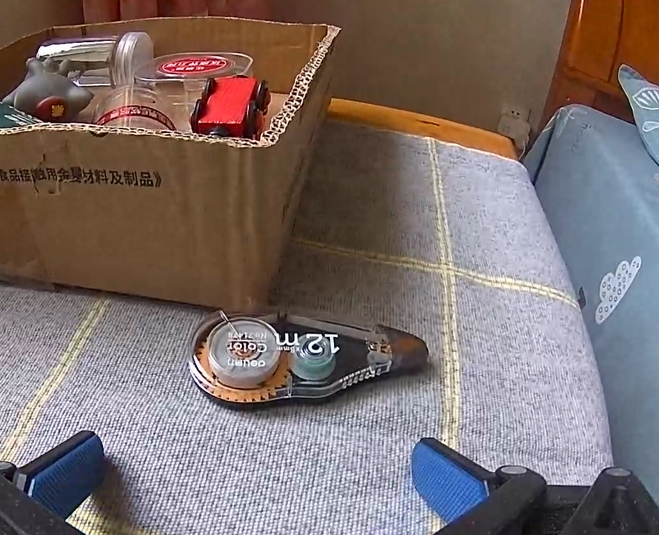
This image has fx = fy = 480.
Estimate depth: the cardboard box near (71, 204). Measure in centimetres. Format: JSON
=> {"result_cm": 15.6}
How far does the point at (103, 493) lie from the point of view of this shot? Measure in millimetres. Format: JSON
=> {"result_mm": 125}
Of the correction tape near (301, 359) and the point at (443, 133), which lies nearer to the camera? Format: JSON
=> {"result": "correction tape near (301, 359)"}
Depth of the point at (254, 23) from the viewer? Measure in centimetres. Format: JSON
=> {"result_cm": 33.4}
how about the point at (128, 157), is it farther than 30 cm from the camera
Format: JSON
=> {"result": false}
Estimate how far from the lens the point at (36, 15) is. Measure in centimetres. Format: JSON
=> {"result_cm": 50.0}
